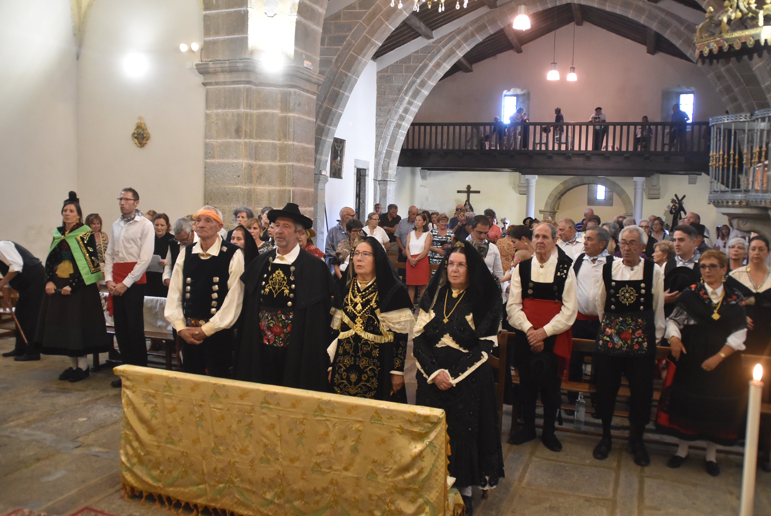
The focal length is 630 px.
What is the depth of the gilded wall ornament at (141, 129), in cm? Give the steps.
Endpoints: (140, 115), (141, 147)
Real size ≈ 38.3 cm
Apparent size = sqrt((141 - 140)^2 + (147 - 115)^2) = 32 px
Depth = focal length * real size / apparent size = 630 * 38.3 / 32 = 754.0 cm
